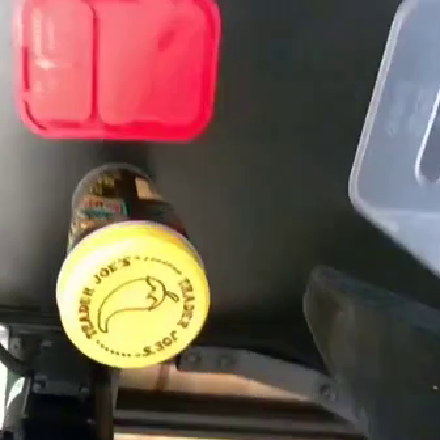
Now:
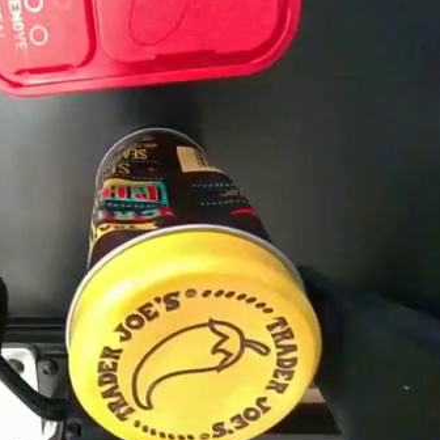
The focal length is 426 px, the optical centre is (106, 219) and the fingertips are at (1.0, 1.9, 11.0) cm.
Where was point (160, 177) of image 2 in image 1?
[122, 197]
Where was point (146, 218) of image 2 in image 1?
[111, 220]
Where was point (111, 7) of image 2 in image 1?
[108, 91]
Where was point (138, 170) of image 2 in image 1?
[108, 192]
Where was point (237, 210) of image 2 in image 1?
[170, 220]
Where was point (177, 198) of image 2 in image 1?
[133, 211]
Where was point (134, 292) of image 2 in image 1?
[104, 255]
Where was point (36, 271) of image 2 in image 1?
[15, 265]
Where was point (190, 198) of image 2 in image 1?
[142, 212]
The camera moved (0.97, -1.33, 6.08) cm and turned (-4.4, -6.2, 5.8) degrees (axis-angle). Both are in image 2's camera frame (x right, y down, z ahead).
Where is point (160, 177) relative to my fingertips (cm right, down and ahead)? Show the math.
Match in image 1: (122, 197)
Lens distortion: small
Without the rotation = (122, 197) rotated by (4.4, 6.2, -5.8) degrees = (165, 160)
Shift in y = 160 - 177 = -17 px
Pixels from centre = 160 - 219 = -59 px
Depth = (focal length * move down - pixels from centre * move ahead) / shift = (426 * (-1.33) - (-59) * 6.08) / (-17) = (-566.58 - (-358.72)) / (-17) = -207.86 / (-17) = 12.2 cm
Right of the camera = (x - centre x) * depth / focal length = (160 - 106) * 12.2 / 426 = 1.5 cm
Down from the camera = (y - centre y) * depth / focal length = (177 - 219) * 12.2 / 426 = -1.2 cm
Offset = (right, down, depth) - fingertips = (1.5, -1.2, 12.2) - (1.0, 1.9, 11.0) = (0.5, -3.1, 1.2) cm
Between the fingers? no
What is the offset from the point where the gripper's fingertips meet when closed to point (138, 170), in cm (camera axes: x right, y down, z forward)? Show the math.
Match in image 1: (108, 192)
Lens distortion: small
Without the rotation = (108, 192) rotated by (4.4, 6.2, -5.8) degrees = (150, 156)
Shift in y = 156 - 170 = -14 px
Pixels from centre = 156 - 219 = -63 px
Depth = (focal length * move down - pixels from centre * move ahead) / shift = (426 * (-1.33) - (-63) * 6.08) / (-14) = (-566.58 - (-383.04)) / (-14) = -183.54 / (-14) = 13.1 cm
Right of the camera = (x - centre x) * depth / focal length = (138 - 106) * 13.1 / 426 = 1.0 cm
Down from the camera = (y - centre y) * depth / focal length = (170 - 219) * 13.1 / 426 = -1.5 cm
Offset = (right, down, depth) - fingertips = (1.0, -1.5, 13.1) - (1.0, 1.9, 11.0) = (0.0, -3.4, 2.1) cm
Between the fingers? no
